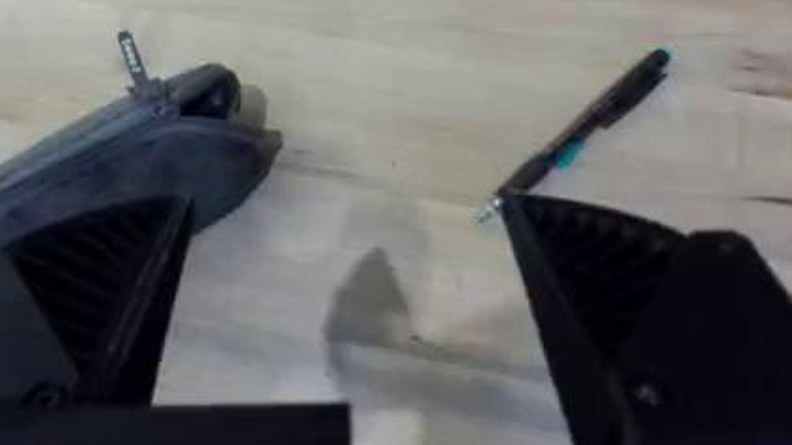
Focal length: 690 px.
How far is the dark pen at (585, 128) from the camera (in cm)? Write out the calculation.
Actual size ≈ 14.3 cm
Edge pixels: (480, 222), (669, 55)
Size in pixels = sqrt((669 - 480)^2 + (222 - 55)^2) = 252 px
Distance = focal length * actual size / size in pixels = 690 * 14.3 / 252 = 39.2 cm
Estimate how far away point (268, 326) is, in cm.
40.3
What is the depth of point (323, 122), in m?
0.426
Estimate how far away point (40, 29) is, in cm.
47.3
